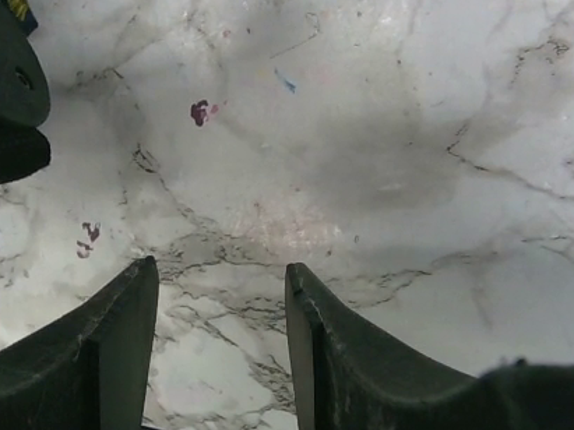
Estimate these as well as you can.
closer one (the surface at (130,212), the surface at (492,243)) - the surface at (492,243)
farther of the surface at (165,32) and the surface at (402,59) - the surface at (165,32)
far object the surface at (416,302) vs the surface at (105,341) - the surface at (416,302)
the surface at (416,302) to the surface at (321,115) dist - 2.7 in
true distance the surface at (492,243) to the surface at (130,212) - 5.5 in
